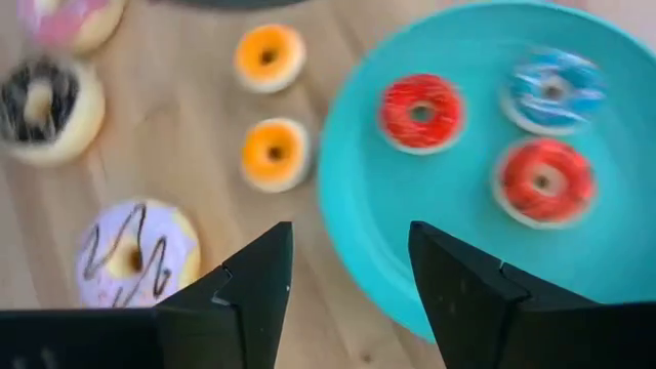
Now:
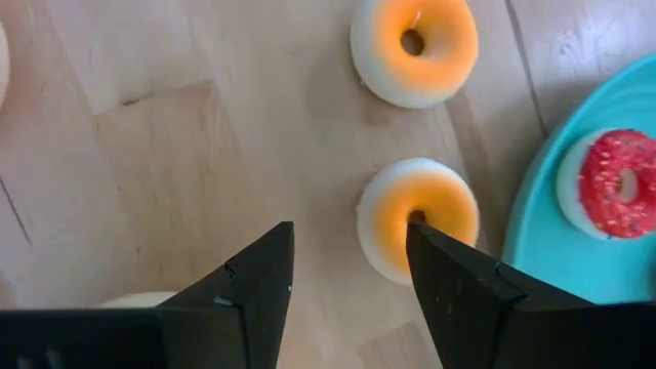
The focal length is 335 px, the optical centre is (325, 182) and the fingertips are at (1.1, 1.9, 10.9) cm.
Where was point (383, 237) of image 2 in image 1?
[249, 163]
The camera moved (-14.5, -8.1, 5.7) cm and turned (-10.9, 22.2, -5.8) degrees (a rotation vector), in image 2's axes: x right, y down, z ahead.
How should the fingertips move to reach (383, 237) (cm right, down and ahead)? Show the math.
In image 1: (249, 163)
Lens distortion: small
Without the rotation = (249, 163) rotated by (10.9, -22.2, 5.8) degrees = (91, 69)
Parallax in x = 91 - 383 = -292 px
Pixels from centre = 91 - 325 = -234 px
Depth = (focal length * move right - pixels from centre * move ahead) / parallax = (335 * (-14.5) - (-234) * 5.7) / (-292) = (-4857.5 - (-1333.8)) / (-292) = -3523.7 / (-292) = 12.1 cm
Right of the camera = (x - centre x) * depth / focal length = (383 - 325) * 12.1 / 335 = 2.1 cm
Down from the camera = (y - centre y) * depth / focal length = (237 - 182) * 12.1 / 335 = 2.0 cm
From the fingertips = (right, down, depth) - fingertips = (2.1, 2.0, 12.1) - (1.1, 1.9, 10.9) = (1.0, 0.1, 1.2) cm
Would closing now pinch that exact spot? maybe
